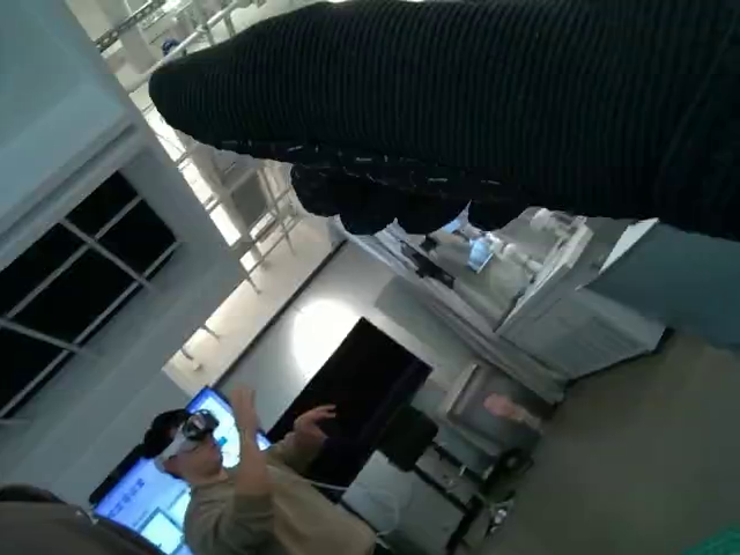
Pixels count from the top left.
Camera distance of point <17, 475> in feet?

7 feet

